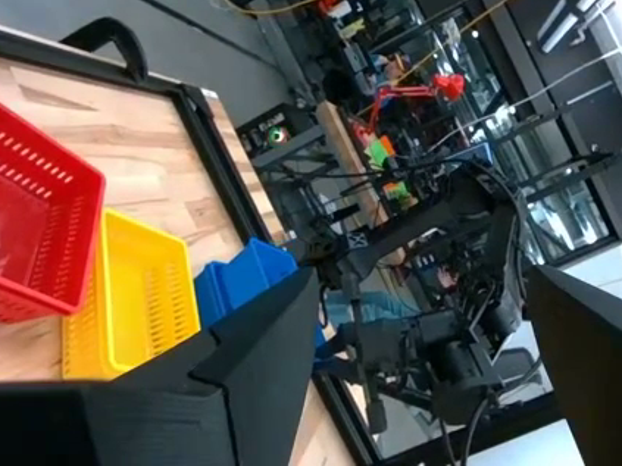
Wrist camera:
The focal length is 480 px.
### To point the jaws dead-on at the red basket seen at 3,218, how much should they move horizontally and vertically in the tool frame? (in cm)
32.8 centimetres to the left, 9.0 centimetres down.

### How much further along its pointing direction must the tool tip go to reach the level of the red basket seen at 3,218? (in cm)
27.2 centimetres.

